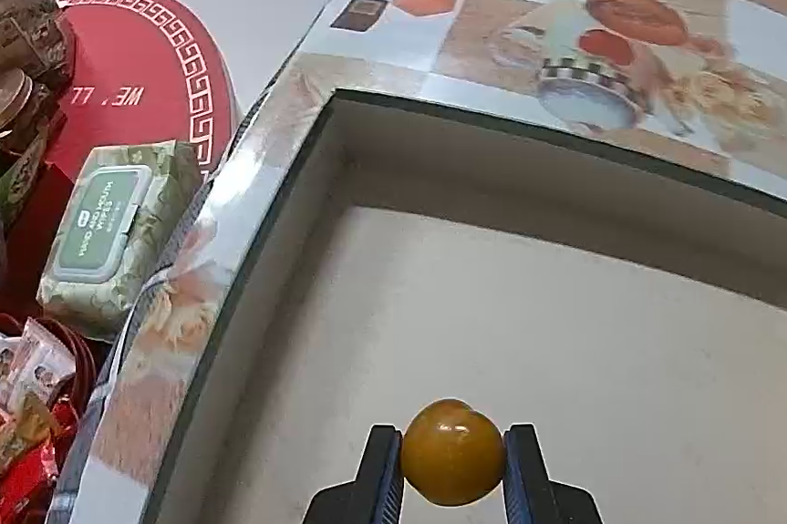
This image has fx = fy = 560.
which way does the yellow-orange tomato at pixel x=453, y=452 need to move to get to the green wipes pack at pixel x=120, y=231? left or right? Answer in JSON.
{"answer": "left"}
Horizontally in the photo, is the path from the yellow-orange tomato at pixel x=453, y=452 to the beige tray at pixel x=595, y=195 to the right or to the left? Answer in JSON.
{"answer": "right"}
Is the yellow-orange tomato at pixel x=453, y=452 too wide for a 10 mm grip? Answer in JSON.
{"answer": true}
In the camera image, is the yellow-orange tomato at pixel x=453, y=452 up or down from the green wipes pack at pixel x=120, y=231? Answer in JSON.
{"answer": "down"}
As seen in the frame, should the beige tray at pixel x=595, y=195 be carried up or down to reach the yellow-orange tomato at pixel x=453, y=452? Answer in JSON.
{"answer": "down"}
